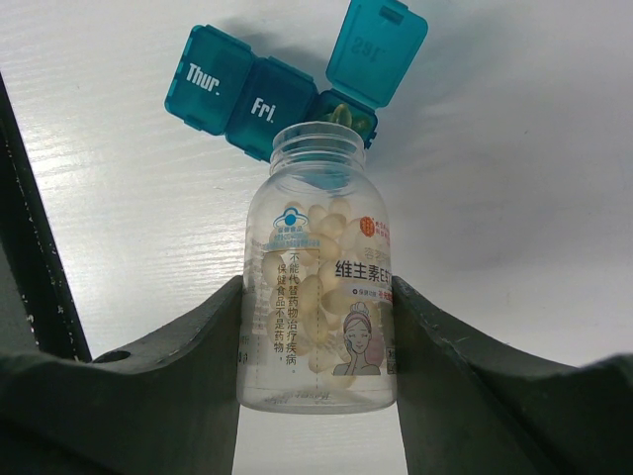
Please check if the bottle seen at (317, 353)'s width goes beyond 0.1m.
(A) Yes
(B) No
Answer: (B)
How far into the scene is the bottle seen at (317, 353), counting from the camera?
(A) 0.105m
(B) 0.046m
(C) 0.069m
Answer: (A)
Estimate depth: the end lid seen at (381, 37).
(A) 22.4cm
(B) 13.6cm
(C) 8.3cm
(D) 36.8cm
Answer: (B)
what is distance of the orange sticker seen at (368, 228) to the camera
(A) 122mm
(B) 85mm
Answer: (A)
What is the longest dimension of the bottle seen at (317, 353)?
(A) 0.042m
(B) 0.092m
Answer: (B)
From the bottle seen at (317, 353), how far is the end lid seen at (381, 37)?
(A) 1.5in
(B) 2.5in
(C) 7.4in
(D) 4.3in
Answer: (D)
